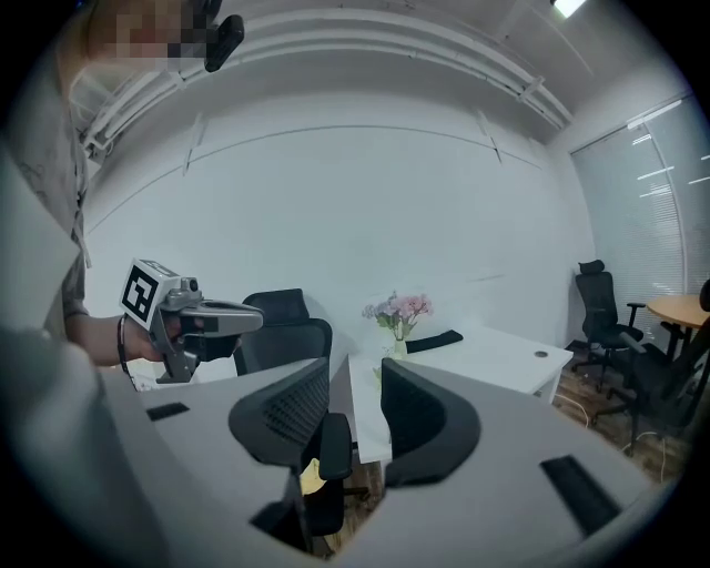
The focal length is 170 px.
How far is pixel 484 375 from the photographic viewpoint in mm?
478

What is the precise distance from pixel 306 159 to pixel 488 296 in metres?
1.432

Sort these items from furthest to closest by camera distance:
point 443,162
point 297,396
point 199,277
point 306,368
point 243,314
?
point 443,162 > point 199,277 > point 243,314 > point 306,368 > point 297,396

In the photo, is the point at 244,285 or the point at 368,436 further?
the point at 244,285

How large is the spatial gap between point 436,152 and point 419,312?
3.541ft

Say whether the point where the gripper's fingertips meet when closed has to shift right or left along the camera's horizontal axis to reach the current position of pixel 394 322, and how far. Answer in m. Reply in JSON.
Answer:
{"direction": "right", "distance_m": 0.164}

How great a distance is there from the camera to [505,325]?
96.4cm

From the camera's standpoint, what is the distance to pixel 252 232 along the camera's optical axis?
81.1 cm

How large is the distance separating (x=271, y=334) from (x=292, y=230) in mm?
534

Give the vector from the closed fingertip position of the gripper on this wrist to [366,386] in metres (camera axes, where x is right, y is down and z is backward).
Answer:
(0.047, 0.341, -0.453)

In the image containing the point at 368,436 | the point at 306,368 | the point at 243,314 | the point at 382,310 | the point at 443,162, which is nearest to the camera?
the point at 306,368

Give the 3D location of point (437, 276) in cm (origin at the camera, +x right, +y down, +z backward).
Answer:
(46.9, -1.8, -90.9)

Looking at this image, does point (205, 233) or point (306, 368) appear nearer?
point (306, 368)

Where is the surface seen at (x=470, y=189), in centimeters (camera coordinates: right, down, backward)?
(78.8, -62.3, -93.8)

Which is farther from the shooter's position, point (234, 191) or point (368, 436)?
point (234, 191)

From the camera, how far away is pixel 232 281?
2.628 ft

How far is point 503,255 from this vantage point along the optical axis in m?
0.961

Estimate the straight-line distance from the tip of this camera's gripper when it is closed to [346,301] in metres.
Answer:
0.755

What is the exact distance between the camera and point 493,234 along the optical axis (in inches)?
37.49

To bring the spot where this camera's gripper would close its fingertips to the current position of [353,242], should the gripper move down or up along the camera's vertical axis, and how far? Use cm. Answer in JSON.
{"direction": "up", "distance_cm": 24.9}

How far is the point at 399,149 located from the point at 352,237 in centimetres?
68.2

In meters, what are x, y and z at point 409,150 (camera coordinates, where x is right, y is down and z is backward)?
(0.348, -0.836, -0.899)

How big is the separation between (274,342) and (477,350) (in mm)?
966

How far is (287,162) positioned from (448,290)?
1.207 m

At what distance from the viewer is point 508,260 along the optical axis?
0.966 m

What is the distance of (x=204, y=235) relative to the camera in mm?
785

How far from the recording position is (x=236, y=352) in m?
0.701
